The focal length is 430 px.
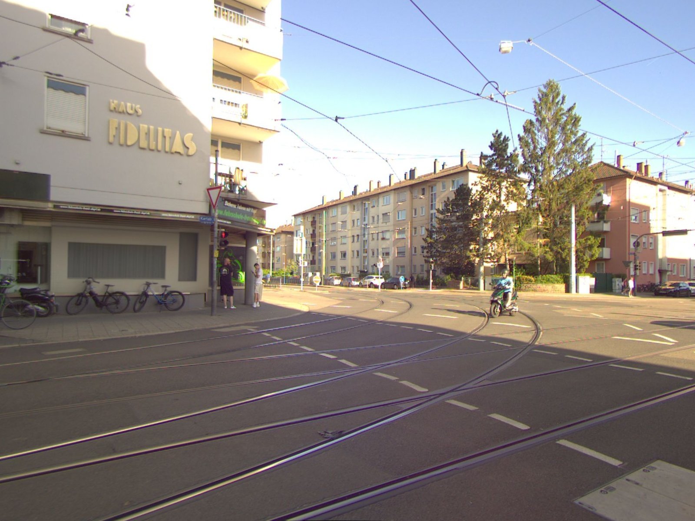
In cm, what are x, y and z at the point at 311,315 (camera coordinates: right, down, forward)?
(-111, 163, 1316)

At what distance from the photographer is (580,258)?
41.9 metres

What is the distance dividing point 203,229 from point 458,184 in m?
41.3

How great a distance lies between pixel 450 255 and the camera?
5000cm

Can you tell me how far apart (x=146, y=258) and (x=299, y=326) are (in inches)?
287

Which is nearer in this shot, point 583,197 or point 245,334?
point 245,334

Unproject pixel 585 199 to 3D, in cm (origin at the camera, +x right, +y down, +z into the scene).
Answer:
(2639, -650, 4815)

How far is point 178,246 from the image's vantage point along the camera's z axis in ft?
50.0

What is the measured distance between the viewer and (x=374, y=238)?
2888 inches

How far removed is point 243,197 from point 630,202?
4623 centimetres

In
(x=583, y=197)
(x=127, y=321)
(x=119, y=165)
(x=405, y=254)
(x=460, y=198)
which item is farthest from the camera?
(x=405, y=254)

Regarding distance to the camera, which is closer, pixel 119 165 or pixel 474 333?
pixel 474 333

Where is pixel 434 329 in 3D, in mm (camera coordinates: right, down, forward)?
(2079, 1587, 10329)

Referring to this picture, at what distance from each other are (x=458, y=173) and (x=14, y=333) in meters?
54.1

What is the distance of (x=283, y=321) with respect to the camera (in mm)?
11456

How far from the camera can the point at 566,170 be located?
1589 inches

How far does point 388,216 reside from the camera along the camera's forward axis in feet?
228

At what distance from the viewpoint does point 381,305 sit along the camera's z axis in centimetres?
1759

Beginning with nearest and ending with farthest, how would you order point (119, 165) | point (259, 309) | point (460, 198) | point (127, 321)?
point (127, 321), point (119, 165), point (259, 309), point (460, 198)

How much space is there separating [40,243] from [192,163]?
5238mm

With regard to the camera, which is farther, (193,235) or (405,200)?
(405,200)

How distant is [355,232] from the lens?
78756 millimetres

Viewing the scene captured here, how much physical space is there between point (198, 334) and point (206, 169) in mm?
6985
